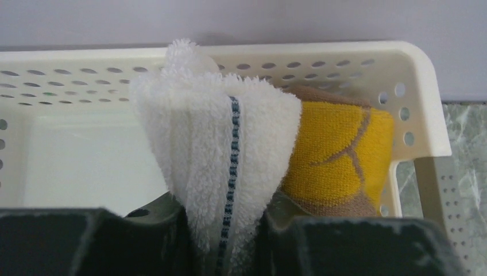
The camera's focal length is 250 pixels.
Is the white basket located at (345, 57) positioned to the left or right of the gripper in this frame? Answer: From what I can see, right.
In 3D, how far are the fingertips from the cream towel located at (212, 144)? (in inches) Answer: About 2.9 inches from the cream towel located at (212, 144).
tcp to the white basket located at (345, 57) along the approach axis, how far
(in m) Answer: 0.040 meters or so.
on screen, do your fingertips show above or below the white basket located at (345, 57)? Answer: The fingertips appear below the white basket located at (345, 57) in the picture.
